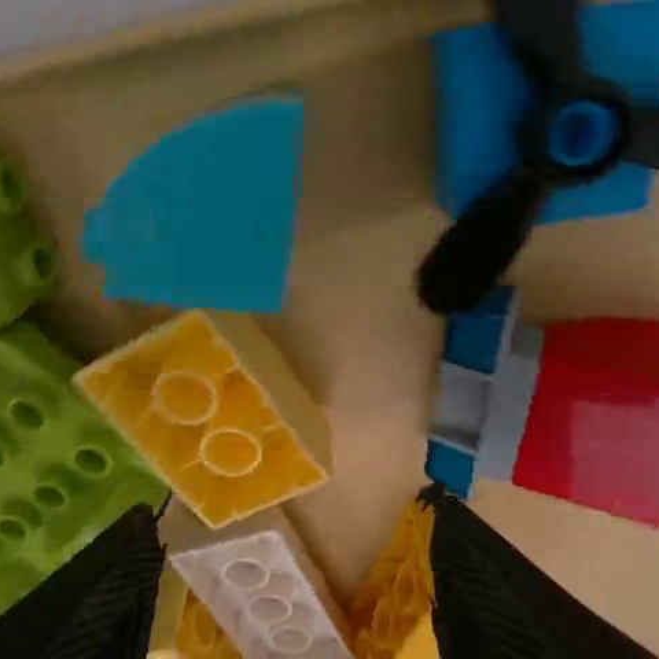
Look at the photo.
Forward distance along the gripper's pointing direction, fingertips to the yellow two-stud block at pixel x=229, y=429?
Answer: 0.9 in.
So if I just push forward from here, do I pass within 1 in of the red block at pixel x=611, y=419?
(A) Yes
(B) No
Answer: B
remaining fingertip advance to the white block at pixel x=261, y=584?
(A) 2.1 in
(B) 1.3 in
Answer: B
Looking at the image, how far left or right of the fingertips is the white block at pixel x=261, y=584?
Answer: 0.4 in left.
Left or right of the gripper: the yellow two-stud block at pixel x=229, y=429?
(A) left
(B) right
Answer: A
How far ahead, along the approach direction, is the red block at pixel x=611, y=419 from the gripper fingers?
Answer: 0.6 in.
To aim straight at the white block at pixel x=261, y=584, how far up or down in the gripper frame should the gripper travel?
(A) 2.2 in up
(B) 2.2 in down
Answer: B
